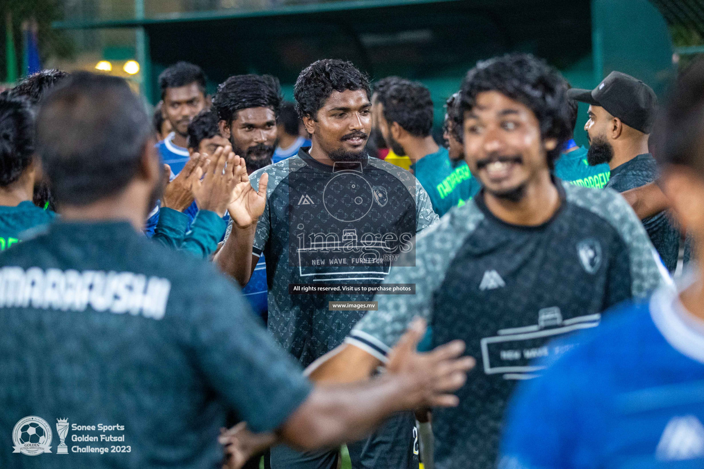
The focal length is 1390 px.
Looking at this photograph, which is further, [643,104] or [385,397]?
[643,104]

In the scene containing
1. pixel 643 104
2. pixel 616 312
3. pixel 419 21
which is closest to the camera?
pixel 616 312

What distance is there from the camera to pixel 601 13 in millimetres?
16375

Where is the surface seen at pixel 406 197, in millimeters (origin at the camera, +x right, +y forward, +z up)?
(273, 6926, 187)

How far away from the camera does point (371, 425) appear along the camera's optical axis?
10.5 ft

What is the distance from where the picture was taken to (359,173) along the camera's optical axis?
7020 millimetres

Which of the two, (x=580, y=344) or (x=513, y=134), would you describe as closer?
(x=580, y=344)

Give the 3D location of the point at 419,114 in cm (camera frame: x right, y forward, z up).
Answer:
(57, 1179, 102)

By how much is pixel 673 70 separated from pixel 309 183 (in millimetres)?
10072

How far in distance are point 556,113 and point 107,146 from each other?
1.66 meters

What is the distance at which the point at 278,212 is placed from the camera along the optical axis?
22.3 ft

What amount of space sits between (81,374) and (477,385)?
1.55 metres

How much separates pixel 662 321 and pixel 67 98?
1.44 m

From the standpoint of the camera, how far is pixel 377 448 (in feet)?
22.3

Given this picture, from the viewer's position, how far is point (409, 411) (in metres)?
6.81

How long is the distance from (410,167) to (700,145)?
28.1 feet

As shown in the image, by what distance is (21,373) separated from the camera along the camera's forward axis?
9.83ft

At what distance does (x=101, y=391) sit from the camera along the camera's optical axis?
2.93 m

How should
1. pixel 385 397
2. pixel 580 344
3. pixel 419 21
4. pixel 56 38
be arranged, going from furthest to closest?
pixel 56 38 → pixel 419 21 → pixel 385 397 → pixel 580 344

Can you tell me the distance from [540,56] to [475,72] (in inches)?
638

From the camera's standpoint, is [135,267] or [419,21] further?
[419,21]

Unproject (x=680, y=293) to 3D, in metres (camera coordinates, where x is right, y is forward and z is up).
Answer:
(0.62, 2.61, -0.11)

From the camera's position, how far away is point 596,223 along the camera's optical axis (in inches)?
162
